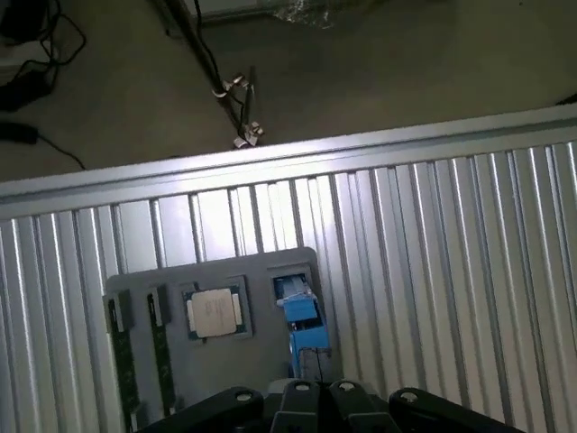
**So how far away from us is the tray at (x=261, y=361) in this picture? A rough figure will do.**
Roughly 34 cm from the viewpoint.

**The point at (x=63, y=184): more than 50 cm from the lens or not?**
no

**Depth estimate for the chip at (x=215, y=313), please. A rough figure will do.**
Estimated at 32 cm.

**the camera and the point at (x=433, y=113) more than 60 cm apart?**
yes

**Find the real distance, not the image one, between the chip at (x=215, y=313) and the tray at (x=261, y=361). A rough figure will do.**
Straight line: 6 cm.

